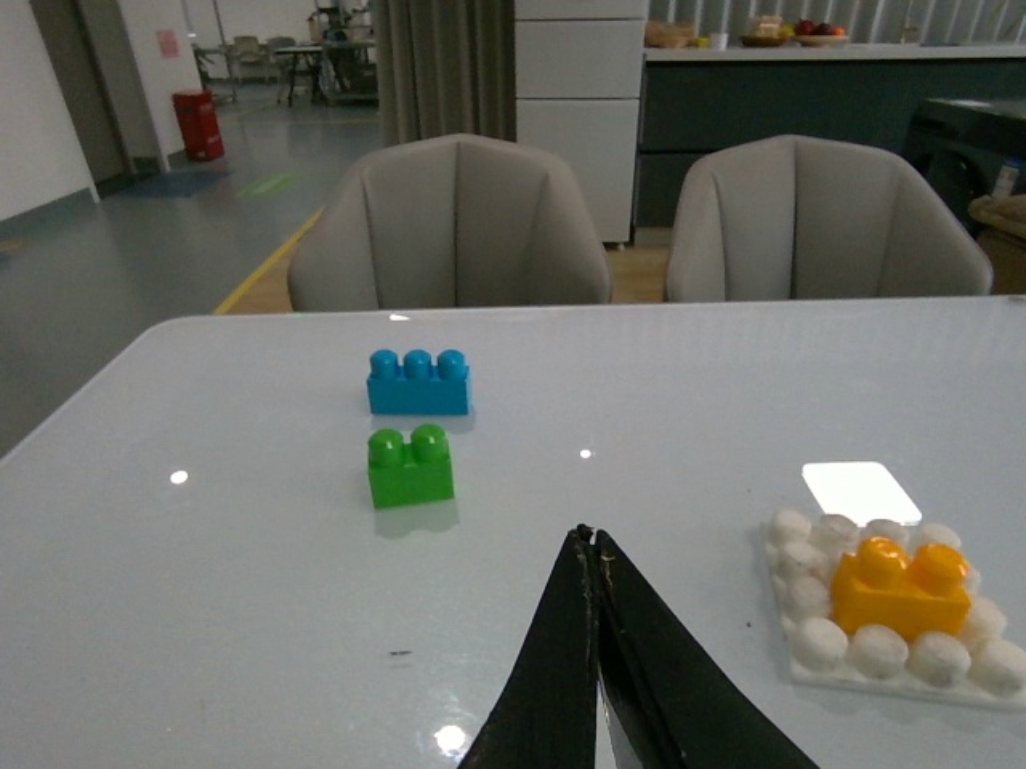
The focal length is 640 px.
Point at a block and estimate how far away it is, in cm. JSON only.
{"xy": [419, 385], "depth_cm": 59.5}
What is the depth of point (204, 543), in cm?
48.0
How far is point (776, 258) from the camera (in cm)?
95.2
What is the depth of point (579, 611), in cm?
7.9
